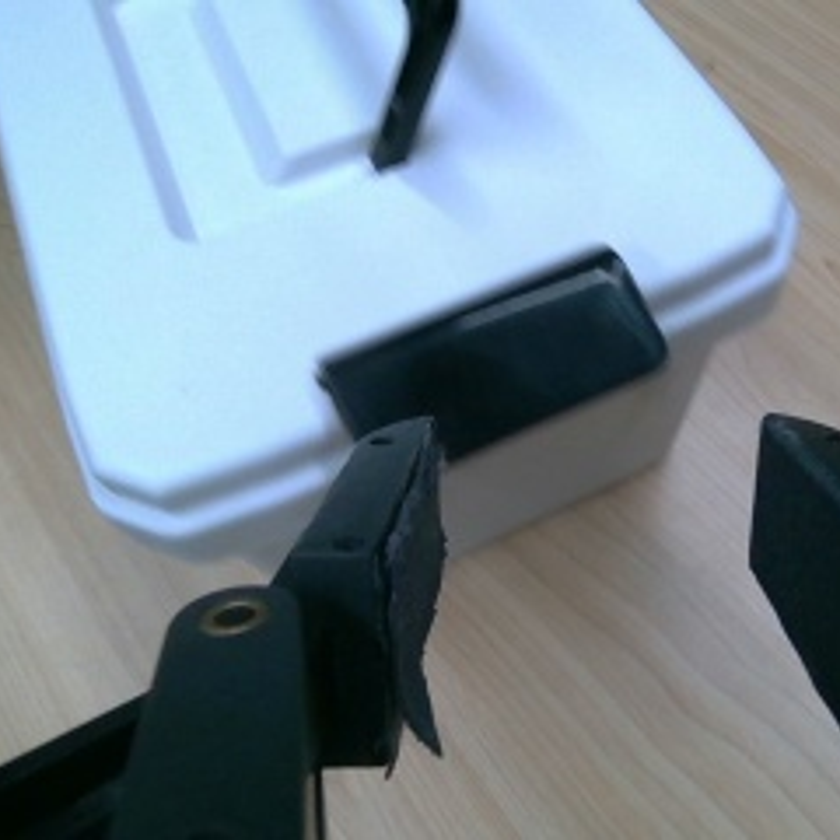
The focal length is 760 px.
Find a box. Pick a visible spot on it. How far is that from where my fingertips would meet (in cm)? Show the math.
Where the fingertips would meet: at (594, 463), depth ~ 11.2 cm
Box: at (243, 257), depth ~ 18.0 cm
Forward = object depth - fingertip depth = 18.0 - 11.2 = 6.8 cm
Right of the fingertips ~ -7.8 cm
Down from the fingertips ~ -4.5 cm
Straight-line distance = sqrt(forward**2 + right**2 + down**2) = sqrt(6.8**2 + (-7.8)**2 + (-4.5)**2) = 11.3 cm
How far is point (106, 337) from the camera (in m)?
0.171
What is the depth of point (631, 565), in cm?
28.8
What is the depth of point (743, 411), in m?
0.315
